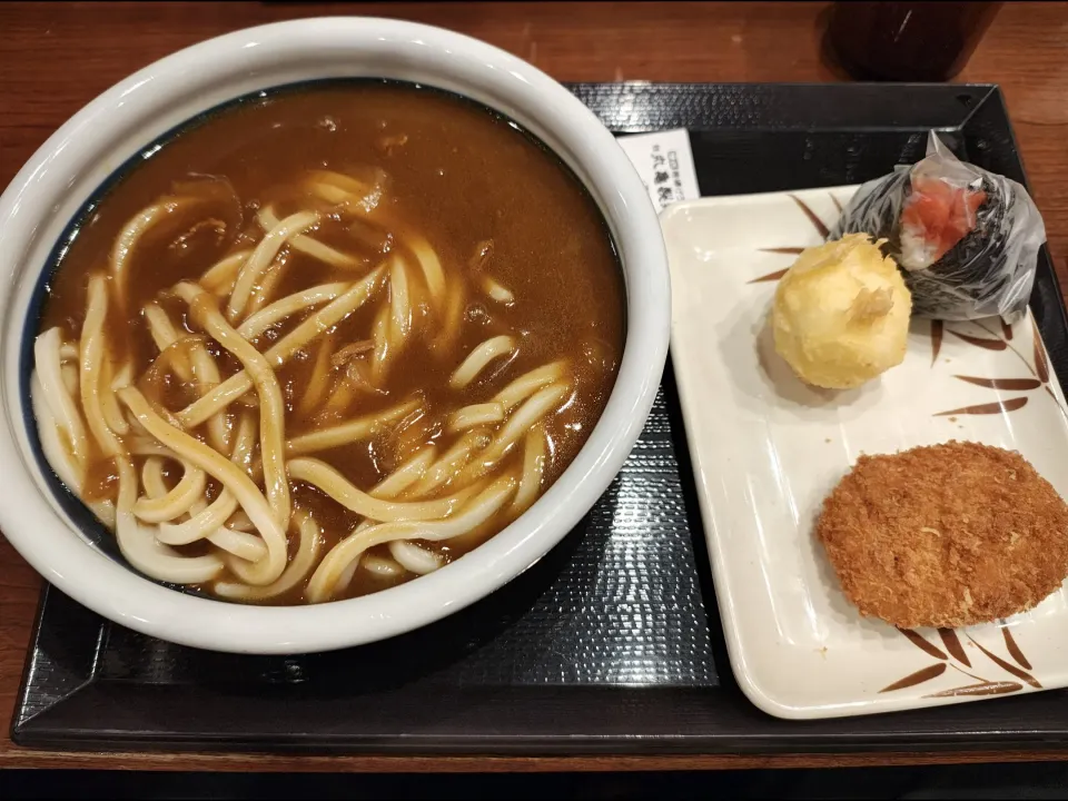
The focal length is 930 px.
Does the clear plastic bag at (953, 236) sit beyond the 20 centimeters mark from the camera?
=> yes
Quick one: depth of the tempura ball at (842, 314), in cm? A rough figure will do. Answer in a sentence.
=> The tempura ball at (842, 314) has a depth from the camera of 35 centimeters.
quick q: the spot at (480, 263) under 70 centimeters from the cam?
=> yes
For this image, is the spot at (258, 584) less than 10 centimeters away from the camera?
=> no
